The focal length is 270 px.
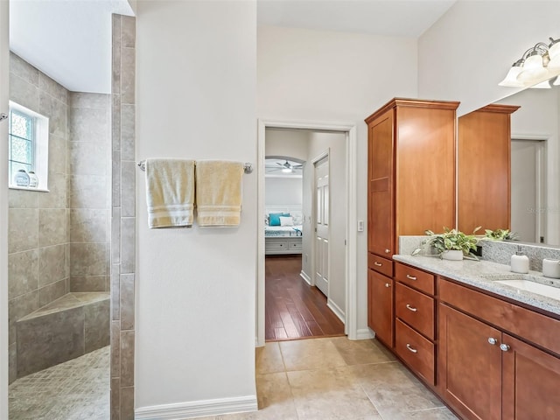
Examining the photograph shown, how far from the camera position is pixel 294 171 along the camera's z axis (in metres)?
8.24

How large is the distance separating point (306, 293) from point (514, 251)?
108 inches

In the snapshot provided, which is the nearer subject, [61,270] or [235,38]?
[235,38]

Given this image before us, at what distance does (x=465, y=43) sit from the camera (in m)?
2.26

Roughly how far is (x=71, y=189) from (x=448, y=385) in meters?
3.38

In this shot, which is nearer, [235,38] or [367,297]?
[235,38]

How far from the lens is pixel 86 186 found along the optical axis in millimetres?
2627

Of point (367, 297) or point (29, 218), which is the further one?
point (367, 297)

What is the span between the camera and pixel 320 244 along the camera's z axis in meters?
4.20

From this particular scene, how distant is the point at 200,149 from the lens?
1645mm

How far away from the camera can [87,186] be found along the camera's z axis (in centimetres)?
263

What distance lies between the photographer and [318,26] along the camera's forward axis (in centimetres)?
258

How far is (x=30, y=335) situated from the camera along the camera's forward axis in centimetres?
206

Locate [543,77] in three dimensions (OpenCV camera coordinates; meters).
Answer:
(1.60, -0.80, 1.66)

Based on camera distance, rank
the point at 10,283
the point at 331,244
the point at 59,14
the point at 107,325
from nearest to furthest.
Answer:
the point at 59,14, the point at 10,283, the point at 107,325, the point at 331,244

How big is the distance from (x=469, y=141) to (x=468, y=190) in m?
0.39

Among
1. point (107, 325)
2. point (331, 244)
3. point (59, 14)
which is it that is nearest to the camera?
point (59, 14)

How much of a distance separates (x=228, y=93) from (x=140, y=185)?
0.76m

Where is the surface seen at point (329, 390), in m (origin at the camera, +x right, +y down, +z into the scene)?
(0.34, 1.25, 1.90)

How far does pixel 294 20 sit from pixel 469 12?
143 centimetres

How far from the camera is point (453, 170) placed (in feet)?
7.43

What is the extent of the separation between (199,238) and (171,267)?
233mm

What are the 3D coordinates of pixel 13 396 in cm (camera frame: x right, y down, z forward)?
(-176, 124, 181)
